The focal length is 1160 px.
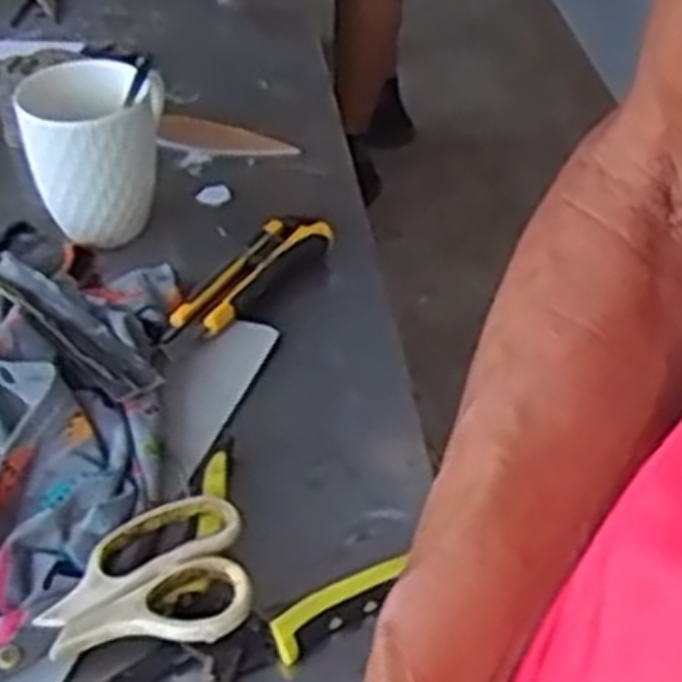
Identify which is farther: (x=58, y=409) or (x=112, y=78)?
(x=112, y=78)

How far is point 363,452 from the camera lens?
627 millimetres

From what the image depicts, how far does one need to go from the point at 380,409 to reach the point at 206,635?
18.3 centimetres

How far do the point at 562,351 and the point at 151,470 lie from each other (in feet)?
0.919

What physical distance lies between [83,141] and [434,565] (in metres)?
0.421

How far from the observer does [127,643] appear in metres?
0.520

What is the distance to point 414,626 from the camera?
363 millimetres

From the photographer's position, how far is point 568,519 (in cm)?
37.9

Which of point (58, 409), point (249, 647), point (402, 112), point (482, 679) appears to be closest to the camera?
point (482, 679)

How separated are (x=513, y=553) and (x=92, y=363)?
1.063 ft

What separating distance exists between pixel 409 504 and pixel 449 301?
140.3 cm

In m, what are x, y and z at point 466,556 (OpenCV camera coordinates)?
(0.040, 0.069, 0.370)

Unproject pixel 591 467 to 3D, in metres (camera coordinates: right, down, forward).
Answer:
(0.083, 0.042, 0.382)

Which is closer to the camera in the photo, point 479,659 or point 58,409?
point 479,659

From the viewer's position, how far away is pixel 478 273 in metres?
2.033

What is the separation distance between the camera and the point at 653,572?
0.272 metres

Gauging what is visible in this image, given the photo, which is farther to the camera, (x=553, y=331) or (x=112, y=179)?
(x=112, y=179)

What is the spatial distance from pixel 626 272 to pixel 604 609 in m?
0.143

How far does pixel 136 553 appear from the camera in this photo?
0.551m

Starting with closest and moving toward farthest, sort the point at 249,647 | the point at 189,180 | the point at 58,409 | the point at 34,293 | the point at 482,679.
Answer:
the point at 482,679
the point at 249,647
the point at 58,409
the point at 34,293
the point at 189,180

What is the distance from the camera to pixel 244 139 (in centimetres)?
86.8

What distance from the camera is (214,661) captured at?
51.3cm

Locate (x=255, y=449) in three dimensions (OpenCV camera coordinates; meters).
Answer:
(-0.046, 0.058, 0.623)
